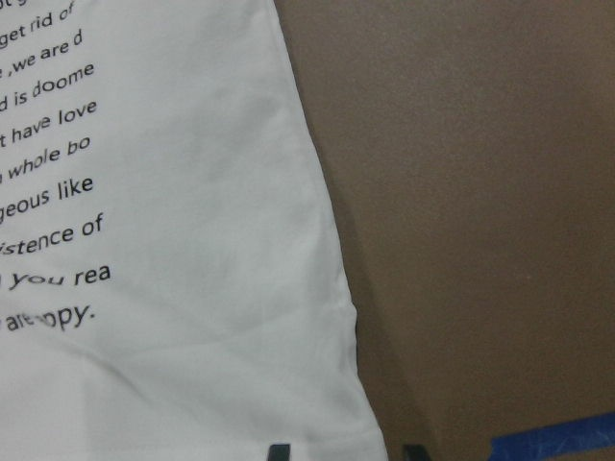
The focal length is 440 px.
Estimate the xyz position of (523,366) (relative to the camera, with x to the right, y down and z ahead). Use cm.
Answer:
(7.7, 5.0, 16.0)

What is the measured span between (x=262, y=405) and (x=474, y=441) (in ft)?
0.252

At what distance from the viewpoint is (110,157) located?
21.4cm

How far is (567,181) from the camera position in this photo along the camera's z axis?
173 millimetres

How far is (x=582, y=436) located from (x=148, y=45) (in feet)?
0.832

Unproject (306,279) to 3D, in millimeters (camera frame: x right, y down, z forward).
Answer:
(-1, 20, 177)

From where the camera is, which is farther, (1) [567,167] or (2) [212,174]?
(2) [212,174]

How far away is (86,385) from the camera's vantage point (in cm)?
18.4

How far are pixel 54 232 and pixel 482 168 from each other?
19.4cm

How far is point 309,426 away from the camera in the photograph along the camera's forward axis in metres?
0.161

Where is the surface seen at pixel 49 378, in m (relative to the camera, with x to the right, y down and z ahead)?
(-0.110, 0.064, 0.188)

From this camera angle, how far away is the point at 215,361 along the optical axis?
0.573ft

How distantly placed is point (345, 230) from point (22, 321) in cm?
14.7

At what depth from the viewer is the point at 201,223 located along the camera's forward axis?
0.194m

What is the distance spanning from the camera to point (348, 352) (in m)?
0.167

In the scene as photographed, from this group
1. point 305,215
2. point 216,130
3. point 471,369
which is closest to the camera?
point 471,369

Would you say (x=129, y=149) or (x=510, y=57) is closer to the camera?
(x=510, y=57)

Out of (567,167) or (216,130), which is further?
(216,130)

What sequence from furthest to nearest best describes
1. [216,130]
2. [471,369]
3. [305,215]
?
1. [216,130]
2. [305,215]
3. [471,369]

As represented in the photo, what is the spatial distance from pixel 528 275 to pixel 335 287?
0.073 meters

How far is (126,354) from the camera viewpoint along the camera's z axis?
18.3 centimetres

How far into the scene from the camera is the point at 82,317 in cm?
18.8

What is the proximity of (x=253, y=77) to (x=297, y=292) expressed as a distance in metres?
0.104
